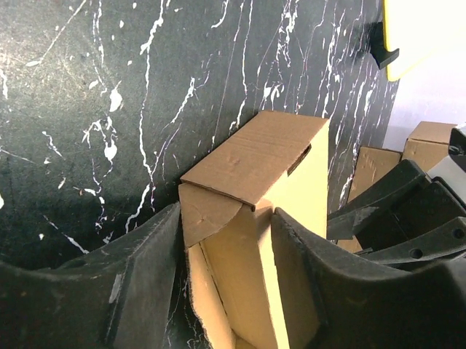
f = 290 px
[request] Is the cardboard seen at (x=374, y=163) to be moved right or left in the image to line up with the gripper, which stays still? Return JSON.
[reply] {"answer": "left"}
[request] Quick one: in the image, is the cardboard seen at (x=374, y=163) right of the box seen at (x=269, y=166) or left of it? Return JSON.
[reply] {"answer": "right"}
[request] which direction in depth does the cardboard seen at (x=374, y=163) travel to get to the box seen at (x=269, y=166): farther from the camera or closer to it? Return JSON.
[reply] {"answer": "closer"}
